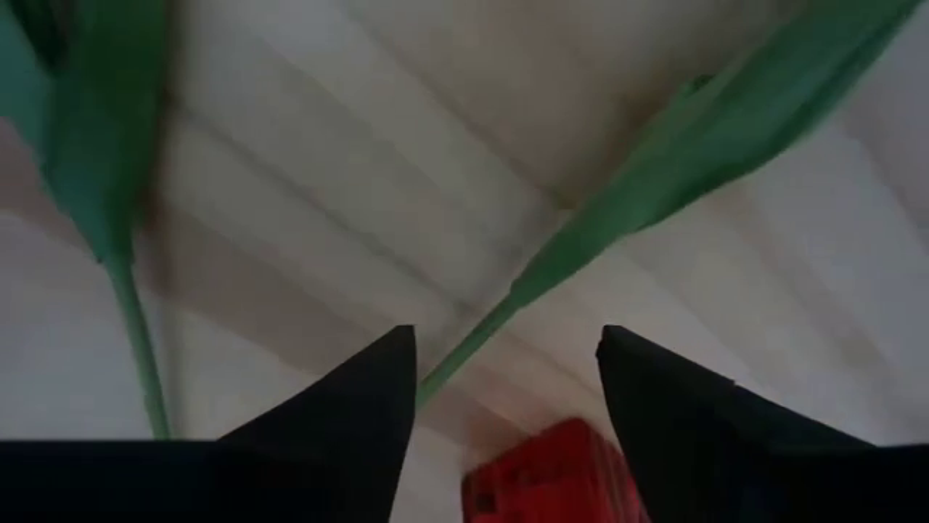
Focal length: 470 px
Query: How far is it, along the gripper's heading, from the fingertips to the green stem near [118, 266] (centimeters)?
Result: 1.3
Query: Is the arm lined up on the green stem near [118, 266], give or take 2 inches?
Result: No
